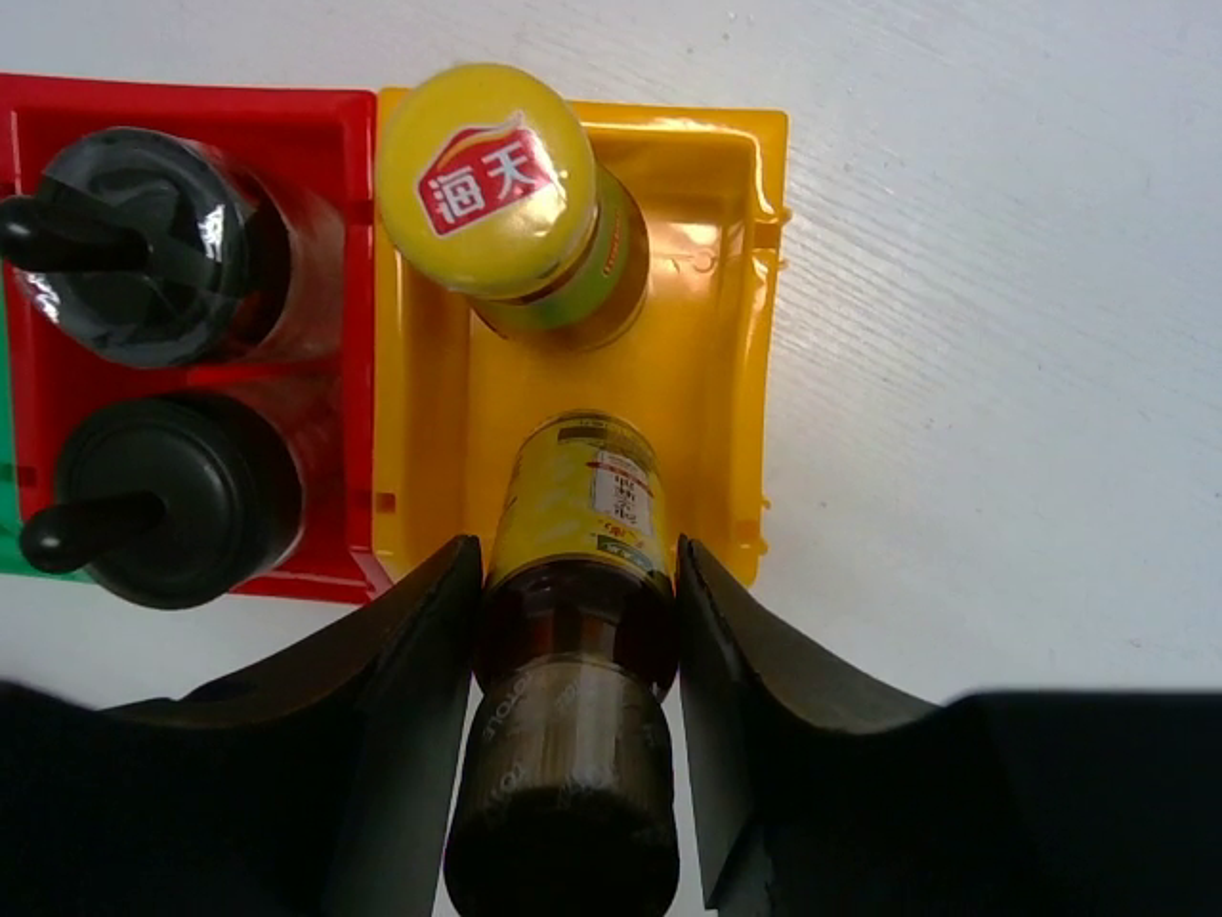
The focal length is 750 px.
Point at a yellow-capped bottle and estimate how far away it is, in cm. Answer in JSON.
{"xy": [499, 201], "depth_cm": 10.6}
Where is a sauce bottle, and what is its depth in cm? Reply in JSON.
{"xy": [562, 830], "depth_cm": 8.1}
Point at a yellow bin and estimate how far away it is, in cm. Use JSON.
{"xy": [461, 392], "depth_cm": 29.4}
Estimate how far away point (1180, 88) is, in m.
0.271
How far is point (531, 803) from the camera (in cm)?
8.1
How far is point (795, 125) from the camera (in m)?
0.282
